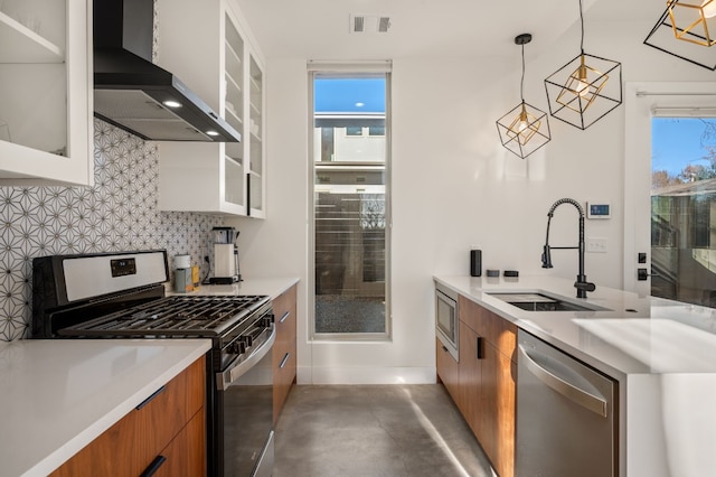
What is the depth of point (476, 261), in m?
2.885
